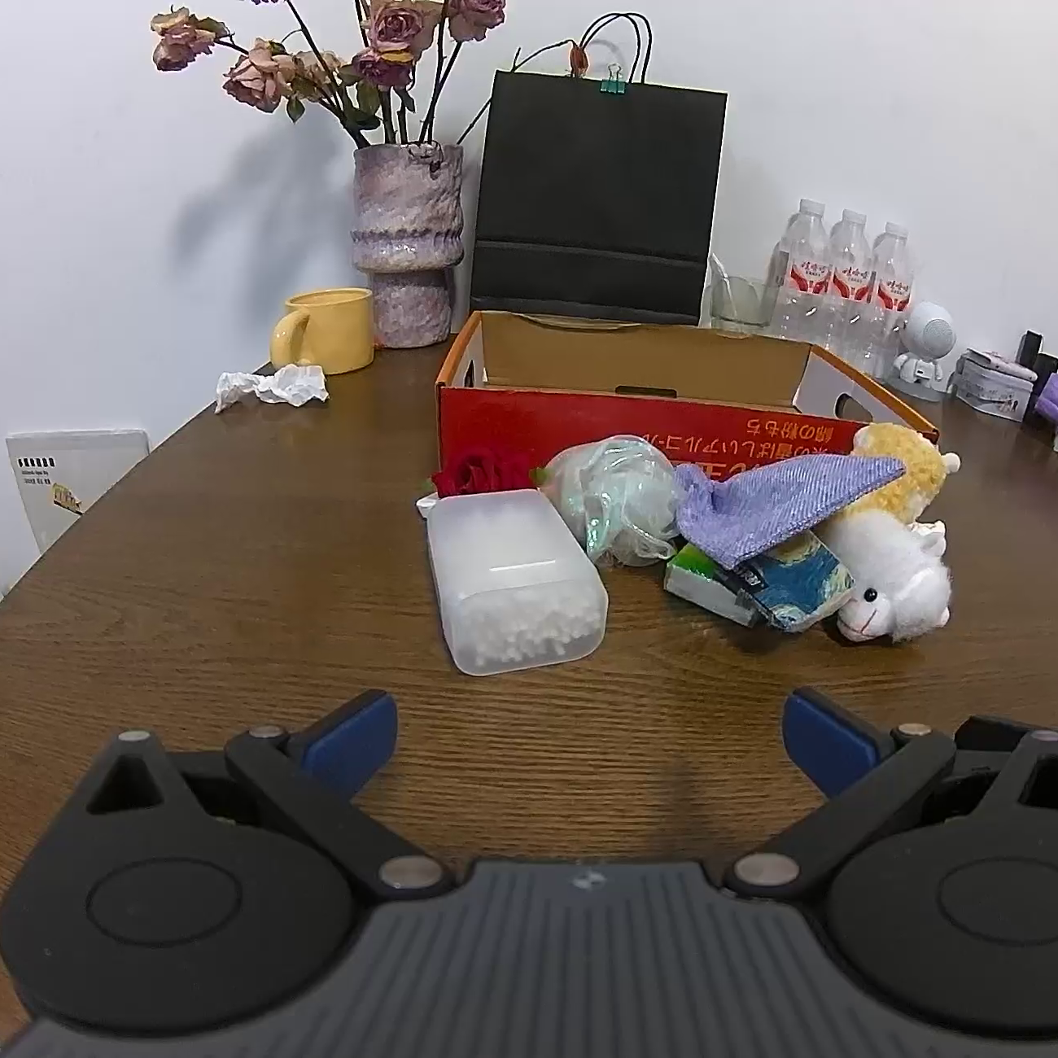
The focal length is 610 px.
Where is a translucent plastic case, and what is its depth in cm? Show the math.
Position in the image: (511, 581)
Edge pixels: (436, 591), (592, 562)
Apparent size = sqrt((592 - 436)^2 + (591 - 562)^2) = 159 px
True size: about 6.6 cm
Depth = focal length * true size / apparent size = 610 * 6.6 / 159 = 25.3 cm
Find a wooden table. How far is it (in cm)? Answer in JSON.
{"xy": [188, 571], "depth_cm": 28.3}
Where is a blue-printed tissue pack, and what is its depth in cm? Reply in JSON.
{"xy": [766, 578], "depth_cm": 26.5}
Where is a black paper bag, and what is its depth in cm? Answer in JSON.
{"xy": [594, 196], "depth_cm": 57.5}
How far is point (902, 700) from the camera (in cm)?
25.3
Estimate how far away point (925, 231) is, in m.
0.679
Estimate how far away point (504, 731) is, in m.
0.225
